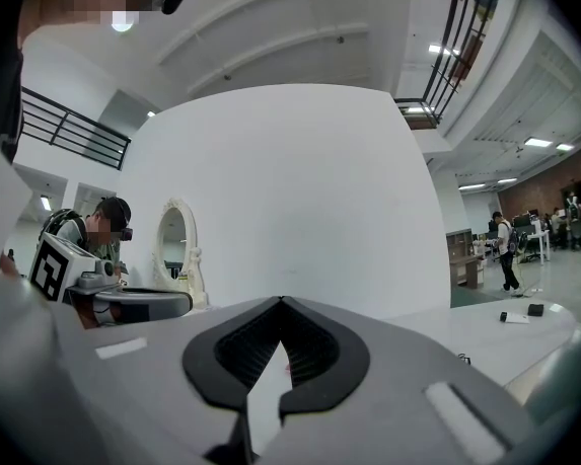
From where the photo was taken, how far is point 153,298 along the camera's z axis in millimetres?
119

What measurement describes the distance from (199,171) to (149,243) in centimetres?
88.4

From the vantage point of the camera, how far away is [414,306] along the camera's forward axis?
0.582m

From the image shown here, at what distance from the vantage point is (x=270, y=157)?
0.879m

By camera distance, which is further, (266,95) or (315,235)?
(266,95)

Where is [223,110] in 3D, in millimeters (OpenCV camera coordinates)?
(-595, -1098, 1082)

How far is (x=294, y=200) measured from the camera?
806 millimetres

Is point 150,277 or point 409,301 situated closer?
point 409,301

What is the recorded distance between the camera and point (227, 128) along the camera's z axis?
1028mm

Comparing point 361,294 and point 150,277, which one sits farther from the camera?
point 150,277

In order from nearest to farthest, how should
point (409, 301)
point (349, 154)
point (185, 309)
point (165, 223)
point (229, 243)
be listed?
point (185, 309) → point (409, 301) → point (349, 154) → point (229, 243) → point (165, 223)

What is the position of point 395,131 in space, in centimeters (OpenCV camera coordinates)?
(60.8, -57.0, 68.0)

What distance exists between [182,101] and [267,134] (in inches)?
215.18

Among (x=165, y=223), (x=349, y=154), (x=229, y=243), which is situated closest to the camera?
(x=349, y=154)

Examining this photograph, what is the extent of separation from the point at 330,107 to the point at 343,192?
60.4 centimetres

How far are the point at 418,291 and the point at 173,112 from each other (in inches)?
118.39

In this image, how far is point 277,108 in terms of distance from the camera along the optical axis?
3.000ft

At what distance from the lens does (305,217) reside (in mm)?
778

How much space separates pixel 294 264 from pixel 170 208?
1.099 m

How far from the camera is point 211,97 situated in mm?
1188

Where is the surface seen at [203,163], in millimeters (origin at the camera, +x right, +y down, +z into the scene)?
(-694, -550, 1052)

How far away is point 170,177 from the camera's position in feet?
3.844

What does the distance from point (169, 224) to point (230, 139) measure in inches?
34.75
